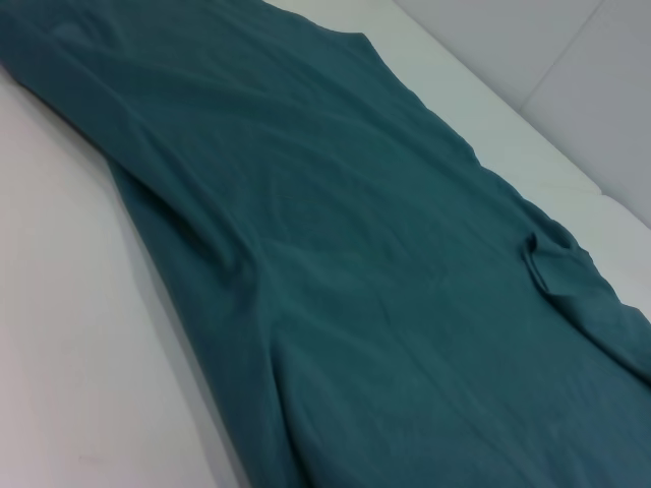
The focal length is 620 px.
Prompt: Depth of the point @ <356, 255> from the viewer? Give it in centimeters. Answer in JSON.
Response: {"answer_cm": 39.1}

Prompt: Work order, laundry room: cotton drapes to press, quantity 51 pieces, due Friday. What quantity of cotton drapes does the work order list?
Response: 51 pieces

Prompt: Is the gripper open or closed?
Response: Can't tell; no gripper is in view.

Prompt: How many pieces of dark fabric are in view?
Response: One

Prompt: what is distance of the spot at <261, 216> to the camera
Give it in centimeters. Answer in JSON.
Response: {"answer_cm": 37.0}

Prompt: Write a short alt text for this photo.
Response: A dark teal cloth lies spread out with soft folds on a pale surface.

